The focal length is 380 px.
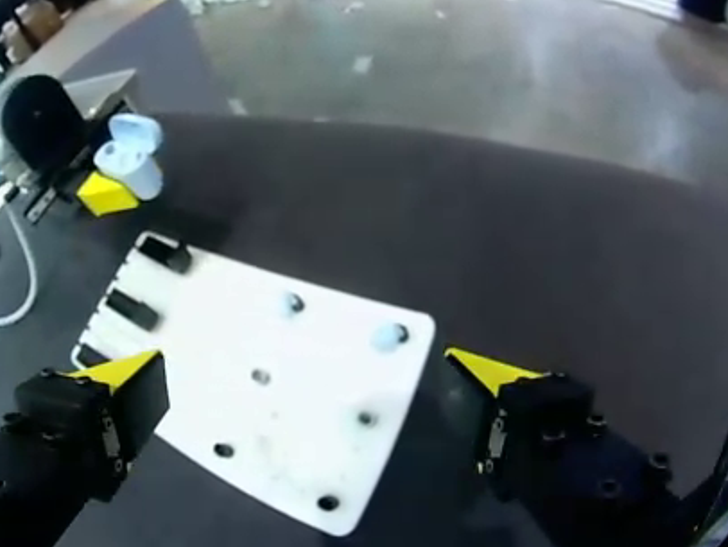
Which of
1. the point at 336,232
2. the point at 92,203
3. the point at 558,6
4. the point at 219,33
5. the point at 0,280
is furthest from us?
the point at 219,33

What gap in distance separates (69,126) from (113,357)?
20.9cm

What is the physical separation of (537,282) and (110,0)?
599.4 centimetres

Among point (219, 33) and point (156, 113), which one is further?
point (219, 33)

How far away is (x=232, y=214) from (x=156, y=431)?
21.0 cm

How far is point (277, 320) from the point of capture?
0.276 m

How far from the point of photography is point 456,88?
1456 mm

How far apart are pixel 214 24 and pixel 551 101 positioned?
2.640m

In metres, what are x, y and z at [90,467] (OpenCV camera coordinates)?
(-0.054, 0.043, 0.056)

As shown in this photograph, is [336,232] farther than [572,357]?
Yes

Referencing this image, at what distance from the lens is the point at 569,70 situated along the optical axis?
137.4 centimetres

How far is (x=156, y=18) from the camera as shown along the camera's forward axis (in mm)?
879

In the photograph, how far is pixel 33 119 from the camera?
0.634 ft

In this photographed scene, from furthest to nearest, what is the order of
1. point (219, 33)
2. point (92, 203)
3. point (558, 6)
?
1. point (219, 33)
2. point (558, 6)
3. point (92, 203)

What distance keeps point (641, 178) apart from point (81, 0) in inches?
276.62

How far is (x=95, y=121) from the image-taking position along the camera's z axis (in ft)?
0.799

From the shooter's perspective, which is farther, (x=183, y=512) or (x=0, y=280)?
(x=0, y=280)

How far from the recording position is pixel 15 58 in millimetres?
3046

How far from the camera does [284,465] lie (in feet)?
0.736

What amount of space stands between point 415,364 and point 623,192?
233 mm

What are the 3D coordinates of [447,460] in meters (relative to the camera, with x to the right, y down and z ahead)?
(0.054, 0.118, 0.215)

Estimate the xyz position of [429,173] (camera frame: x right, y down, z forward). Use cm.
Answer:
(5.9, -8.7, 32.2)

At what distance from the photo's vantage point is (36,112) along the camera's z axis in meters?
0.194
